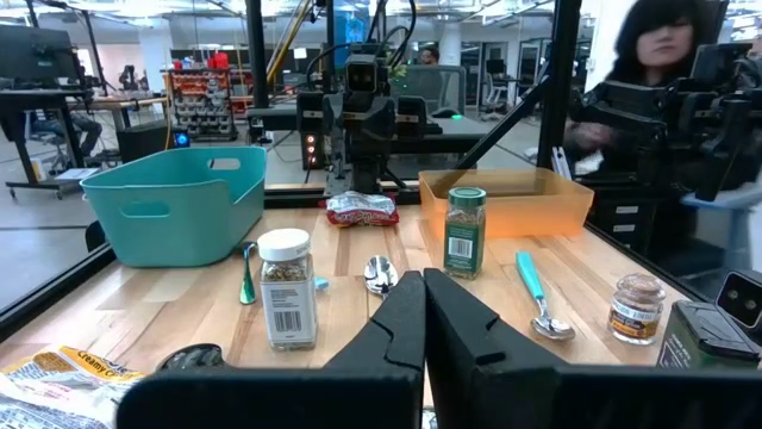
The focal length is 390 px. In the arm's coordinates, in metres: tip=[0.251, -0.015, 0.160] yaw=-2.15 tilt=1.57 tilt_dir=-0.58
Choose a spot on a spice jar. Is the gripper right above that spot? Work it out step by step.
Spice jar: at (287, 280)
Going straight down, the gripper lands: below the picture
Error right in the picture ~ -0.096 m
Error up in the picture ~ 0.199 m
Picture right, in the arm's axes = (cos(yaw), sin(yaw)) = (cos(-2.15), sin(-2.15)) = (-0.547, -0.837)
Picture up, in the arm's axes = (-sin(yaw), cos(yaw)) = (0.837, -0.547)
Move = error right * picture right + error up * picture up = -0.096 * (-0.547, -0.837) + 0.199 * (0.837, -0.547) = (0.219, -0.029) m
Target = tip + move = (0.251, -0.015) + (0.219, -0.029) = (0.470, -0.044) m
Length of the move = sqrt(0.219**2 + (-0.029)**2) = 0.221 m
Lined up (within 0.02 m)? 0.221 >= 0.02, so no
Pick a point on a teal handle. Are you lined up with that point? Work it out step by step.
Teal handle: at (525, 263)
Going straight down, the gripper lands: below the picture
Error right in the picture ~ 0.164 m
Error up in the picture ~ 0.340 m
Picture right, in the arm's axes = (cos(yaw), sin(yaw)) = (cos(-2.15), sin(-2.15)) = (-0.547, -0.837)
Picture up, in the arm's axes = (-sin(yaw), cos(yaw)) = (0.837, -0.547)
Move = error right * picture right + error up * picture up = 0.164 * (-0.547, -0.837) + 0.340 * (0.837, -0.547) = (0.195, -0.323) m
Target = tip + move = (0.251, -0.015) + (0.195, -0.323) = (0.446, -0.338) m
Length of the move = sqrt(0.195**2 + (-0.323)**2) = 0.377 m
Lined up (within 0.02 m)? 0.377 >= 0.02, so no
